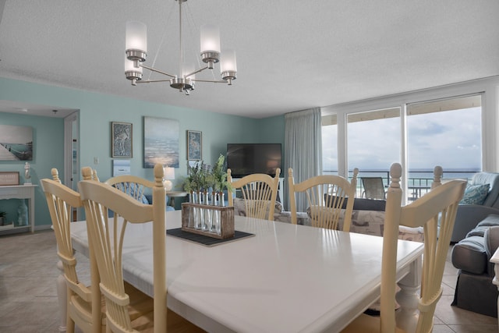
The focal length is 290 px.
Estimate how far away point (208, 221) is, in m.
1.425
